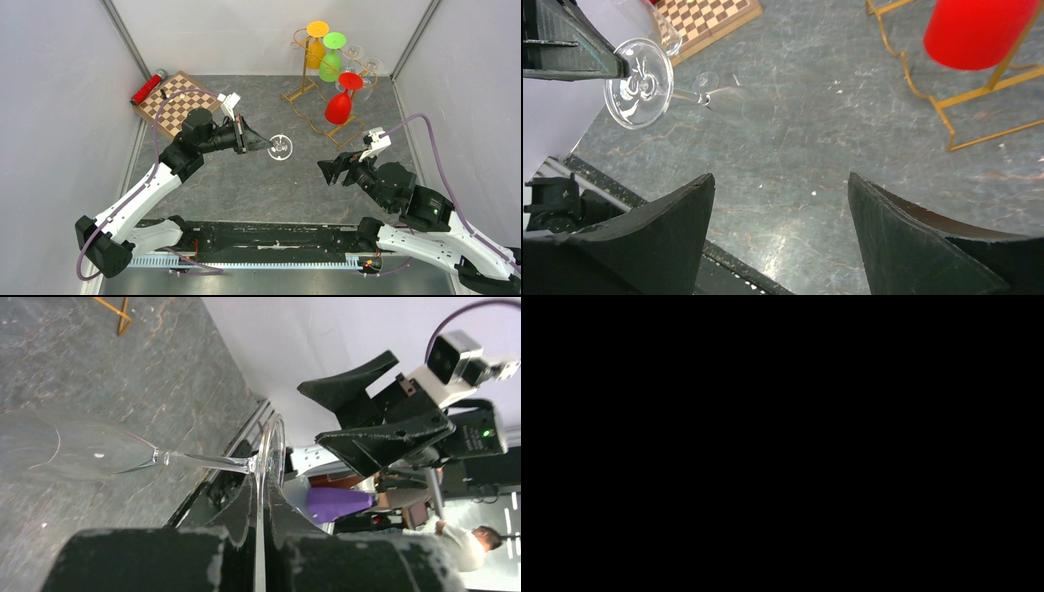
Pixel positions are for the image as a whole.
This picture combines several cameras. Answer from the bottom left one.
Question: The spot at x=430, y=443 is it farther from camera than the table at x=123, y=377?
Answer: No

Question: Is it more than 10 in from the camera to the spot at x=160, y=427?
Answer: Yes

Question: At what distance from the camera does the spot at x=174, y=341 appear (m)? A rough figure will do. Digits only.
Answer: 0.55

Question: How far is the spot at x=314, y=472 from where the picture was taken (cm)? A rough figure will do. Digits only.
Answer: 94

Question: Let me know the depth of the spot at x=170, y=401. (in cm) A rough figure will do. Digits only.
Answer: 51

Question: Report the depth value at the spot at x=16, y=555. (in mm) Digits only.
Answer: 286

